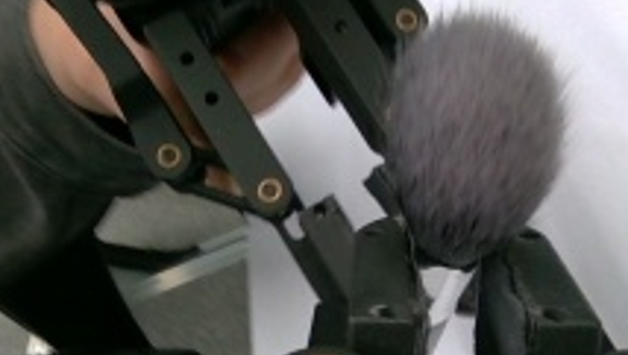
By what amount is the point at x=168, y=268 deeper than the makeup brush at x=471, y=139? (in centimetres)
roughly 123.7 centimetres
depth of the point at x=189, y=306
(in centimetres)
roughly 121.3 centimetres
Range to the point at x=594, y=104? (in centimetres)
roughly 29.8 centimetres
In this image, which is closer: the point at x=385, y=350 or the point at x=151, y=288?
the point at x=385, y=350
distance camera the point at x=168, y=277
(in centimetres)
roughly 129.9 centimetres
